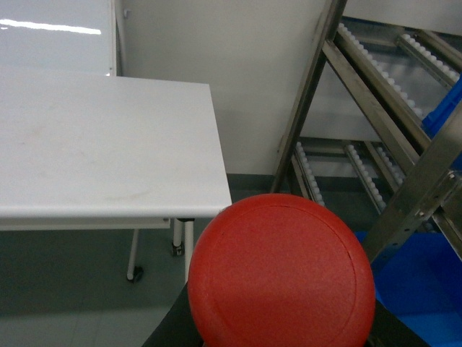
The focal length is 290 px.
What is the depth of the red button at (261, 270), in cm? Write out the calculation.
True span ≈ 3.9 cm
Edge pixels: (190, 270), (370, 270)
Span in the image = 370 - 190 = 180 px
Distance from the camera = focal length × true span / span in the image = 290 × 3.9 / 180 = 6.3 cm
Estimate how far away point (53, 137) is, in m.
0.539
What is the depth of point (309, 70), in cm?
101.1
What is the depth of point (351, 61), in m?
0.864
